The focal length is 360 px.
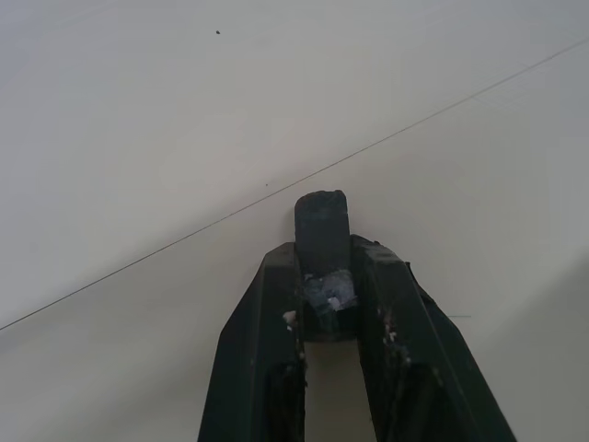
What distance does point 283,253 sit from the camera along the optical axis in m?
0.087

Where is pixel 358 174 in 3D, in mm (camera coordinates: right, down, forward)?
(23, -17, 131)

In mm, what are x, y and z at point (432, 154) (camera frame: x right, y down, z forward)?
(51, -26, 136)

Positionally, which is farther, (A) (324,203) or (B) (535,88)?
(B) (535,88)

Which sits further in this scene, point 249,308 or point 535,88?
point 535,88

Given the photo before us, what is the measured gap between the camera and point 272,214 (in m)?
0.125

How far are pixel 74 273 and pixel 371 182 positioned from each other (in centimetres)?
10.5

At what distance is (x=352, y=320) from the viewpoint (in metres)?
0.080

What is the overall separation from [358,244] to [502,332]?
0.051 meters

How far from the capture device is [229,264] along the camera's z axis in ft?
0.382

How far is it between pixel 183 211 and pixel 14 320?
62mm

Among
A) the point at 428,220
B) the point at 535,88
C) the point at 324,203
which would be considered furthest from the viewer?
the point at 535,88

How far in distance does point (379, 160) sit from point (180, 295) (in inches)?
3.30

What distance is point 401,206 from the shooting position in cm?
12.4

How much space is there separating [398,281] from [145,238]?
0.288 ft

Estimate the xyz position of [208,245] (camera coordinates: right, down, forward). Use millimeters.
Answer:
(-28, 8, 120)

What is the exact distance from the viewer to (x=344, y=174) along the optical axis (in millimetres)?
132

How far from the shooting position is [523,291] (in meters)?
0.107

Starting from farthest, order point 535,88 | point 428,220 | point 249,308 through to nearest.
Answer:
point 535,88 > point 428,220 > point 249,308

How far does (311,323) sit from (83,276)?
0.268 ft

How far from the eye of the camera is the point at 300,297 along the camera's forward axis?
71mm

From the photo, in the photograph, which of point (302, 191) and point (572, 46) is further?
point (572, 46)

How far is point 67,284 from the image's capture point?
117 millimetres
